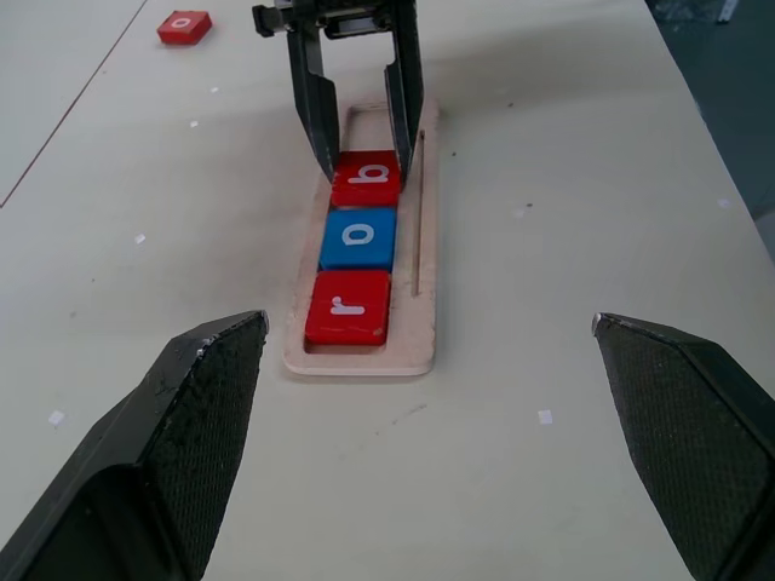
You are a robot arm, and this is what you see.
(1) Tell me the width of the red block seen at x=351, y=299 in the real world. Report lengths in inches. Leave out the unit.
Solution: 1.2
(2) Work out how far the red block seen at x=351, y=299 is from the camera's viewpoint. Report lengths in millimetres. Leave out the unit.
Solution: 182
